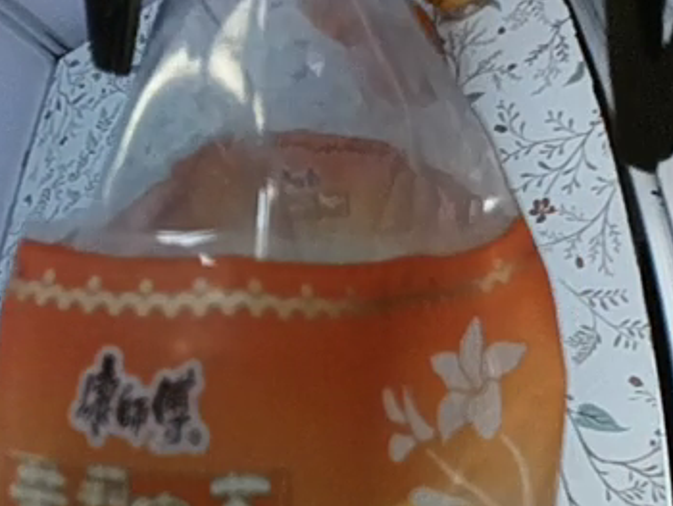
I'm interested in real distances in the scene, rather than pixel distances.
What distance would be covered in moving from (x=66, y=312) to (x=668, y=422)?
386 millimetres

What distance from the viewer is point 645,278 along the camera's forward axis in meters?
0.400

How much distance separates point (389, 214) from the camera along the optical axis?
0.190 ft

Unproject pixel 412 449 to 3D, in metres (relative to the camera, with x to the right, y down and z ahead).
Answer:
(0.006, 0.015, 0.050)

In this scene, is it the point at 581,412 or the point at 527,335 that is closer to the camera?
the point at 527,335

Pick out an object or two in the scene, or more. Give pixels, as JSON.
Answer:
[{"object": "orange-labelled clear bottle", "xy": [279, 426]}]

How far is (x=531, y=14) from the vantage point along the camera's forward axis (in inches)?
20.48

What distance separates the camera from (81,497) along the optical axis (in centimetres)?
4.1

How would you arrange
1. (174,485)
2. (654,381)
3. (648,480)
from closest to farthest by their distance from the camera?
(174,485)
(648,480)
(654,381)

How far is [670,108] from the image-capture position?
10.8cm

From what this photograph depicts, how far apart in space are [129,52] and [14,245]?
782 millimetres

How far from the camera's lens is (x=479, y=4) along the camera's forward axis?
551mm

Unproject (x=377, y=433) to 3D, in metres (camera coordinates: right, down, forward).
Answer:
(0.003, 0.014, 0.048)

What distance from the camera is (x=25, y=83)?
912mm

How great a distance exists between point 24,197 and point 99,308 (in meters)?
0.851

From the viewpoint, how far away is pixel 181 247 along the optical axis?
5.0cm

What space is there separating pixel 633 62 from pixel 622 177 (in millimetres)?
347

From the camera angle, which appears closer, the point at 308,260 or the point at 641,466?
the point at 308,260
